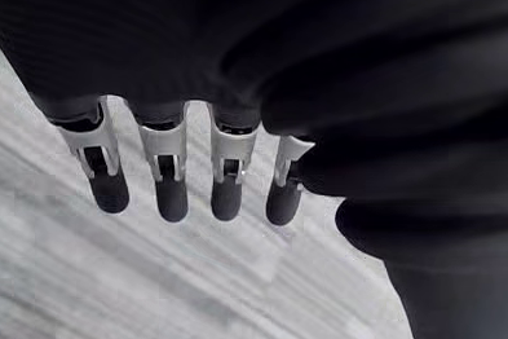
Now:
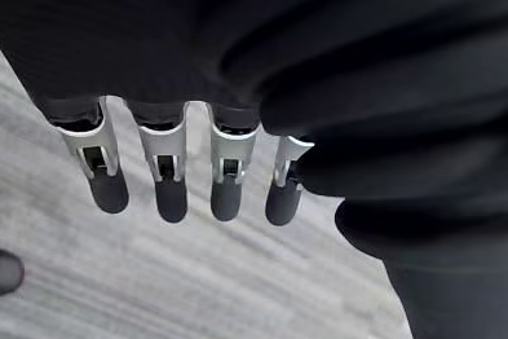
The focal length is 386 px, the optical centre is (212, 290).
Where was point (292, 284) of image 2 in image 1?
out of view
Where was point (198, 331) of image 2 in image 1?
out of view
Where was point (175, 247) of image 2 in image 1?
out of view
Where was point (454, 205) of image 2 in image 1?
on the gripper
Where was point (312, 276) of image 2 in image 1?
out of view
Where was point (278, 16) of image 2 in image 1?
on the gripper
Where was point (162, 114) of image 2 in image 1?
on the gripper
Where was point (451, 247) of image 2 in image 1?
on the gripper
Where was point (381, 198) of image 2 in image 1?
on the gripper
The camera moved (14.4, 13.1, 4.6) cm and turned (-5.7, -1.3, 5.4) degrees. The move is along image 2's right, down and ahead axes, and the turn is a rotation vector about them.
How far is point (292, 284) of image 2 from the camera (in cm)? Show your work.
In image 1: out of view, so can't triangulate
Estimated depth ≈ 72.3 cm
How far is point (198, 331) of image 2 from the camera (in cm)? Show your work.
In image 1: out of view, so can't triangulate
Estimated depth ≈ 65.0 cm
